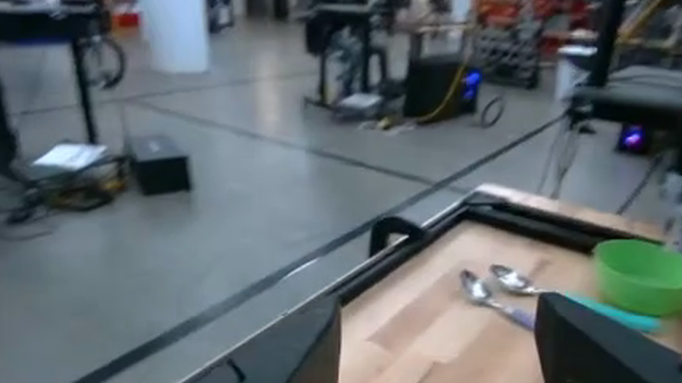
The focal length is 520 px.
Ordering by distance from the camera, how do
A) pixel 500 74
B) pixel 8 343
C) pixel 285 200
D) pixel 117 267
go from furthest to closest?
1. pixel 500 74
2. pixel 285 200
3. pixel 117 267
4. pixel 8 343

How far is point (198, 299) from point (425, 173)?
2039 mm

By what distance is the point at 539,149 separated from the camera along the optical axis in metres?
4.326

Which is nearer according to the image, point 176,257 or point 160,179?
point 176,257

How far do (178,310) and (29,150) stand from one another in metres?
2.173

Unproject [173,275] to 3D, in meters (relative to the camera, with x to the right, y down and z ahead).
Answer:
(-0.767, 0.391, 2.459)

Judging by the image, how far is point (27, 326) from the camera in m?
2.100

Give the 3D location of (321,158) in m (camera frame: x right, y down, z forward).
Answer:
(-0.137, -0.249, 4.085)

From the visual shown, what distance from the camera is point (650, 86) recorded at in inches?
42.83

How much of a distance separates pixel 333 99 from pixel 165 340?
3935 millimetres

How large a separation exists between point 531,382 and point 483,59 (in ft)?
18.555

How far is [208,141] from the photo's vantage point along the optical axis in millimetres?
4446

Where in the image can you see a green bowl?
[646,272]

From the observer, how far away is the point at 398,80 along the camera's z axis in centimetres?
544.2

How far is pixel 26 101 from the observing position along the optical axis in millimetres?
4816

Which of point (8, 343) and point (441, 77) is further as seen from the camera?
point (441, 77)

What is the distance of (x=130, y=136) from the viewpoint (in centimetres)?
394.0

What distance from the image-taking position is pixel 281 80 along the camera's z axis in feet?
21.333
